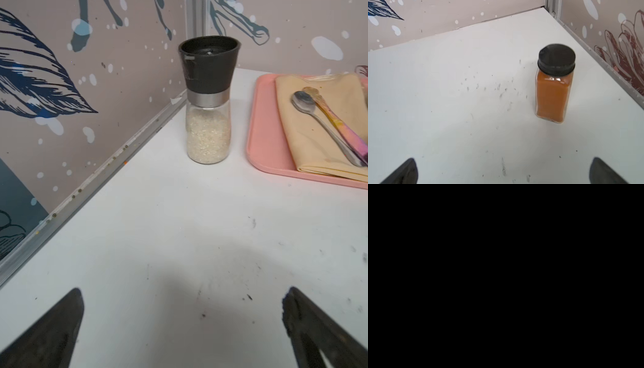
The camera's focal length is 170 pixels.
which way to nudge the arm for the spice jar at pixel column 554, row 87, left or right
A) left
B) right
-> B
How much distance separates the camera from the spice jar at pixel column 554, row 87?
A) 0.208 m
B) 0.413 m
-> A
